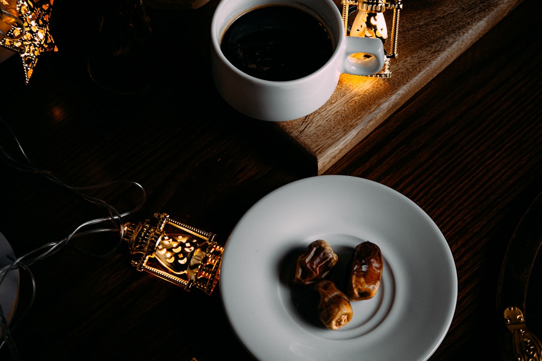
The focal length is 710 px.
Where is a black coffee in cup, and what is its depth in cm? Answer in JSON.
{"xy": [277, 42], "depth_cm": 45.1}
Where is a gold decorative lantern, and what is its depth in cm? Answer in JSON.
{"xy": [175, 252], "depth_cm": 43.7}
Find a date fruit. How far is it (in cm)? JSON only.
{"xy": [364, 272], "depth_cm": 40.3}
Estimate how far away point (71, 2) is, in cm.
44.8
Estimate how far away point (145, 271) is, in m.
0.441
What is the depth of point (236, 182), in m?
0.467
